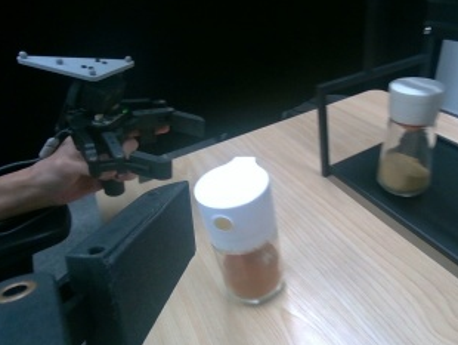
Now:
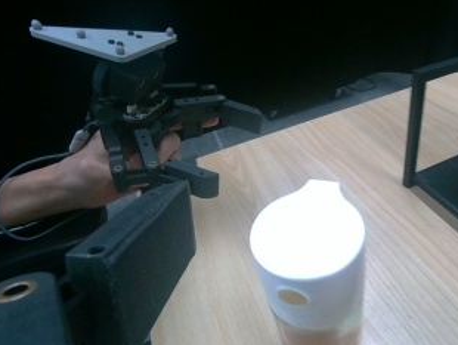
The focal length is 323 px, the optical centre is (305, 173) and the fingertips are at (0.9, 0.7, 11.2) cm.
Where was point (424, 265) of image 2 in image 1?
[334, 228]
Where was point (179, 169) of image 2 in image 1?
[140, 157]
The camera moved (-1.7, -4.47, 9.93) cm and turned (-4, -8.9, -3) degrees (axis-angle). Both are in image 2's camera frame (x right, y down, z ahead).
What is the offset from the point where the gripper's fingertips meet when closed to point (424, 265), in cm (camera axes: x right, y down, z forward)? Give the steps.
In image 1: (334, 228)
Lens distortion: small
Corrected for the turn = (334, 228) rotated by (4, 8.9, 3) degrees = (383, 209)
Shift in y = 209 − 265 = -56 px
Pixels from centre = 209 − 173 = 36 px
Depth = (focal length × move down − pixels from centre × move ahead) / shift = (323 × (-4.47) − 36 × 9.93) / (-56) = (-1443.81 − 357.48) / (-56) = -1801.29 / (-56) = 32.2 cm
Right of the camera = (x − centre x) × depth / focal length = (424 − 305) × 32.2 / 323 = 11.9 cm
Down from the camera = (y − centre y) × depth / focal length = (265 − 173) × 32.2 / 323 = 9.2 cm
From the fingertips = (right, down, depth) − fingertips = (11.9, 9.2, 32.2) − (0.9, 0.7, 11.2) = (11.0, 8.5, 21.0) cm
If I closed now, would that point be between the fingertips? no
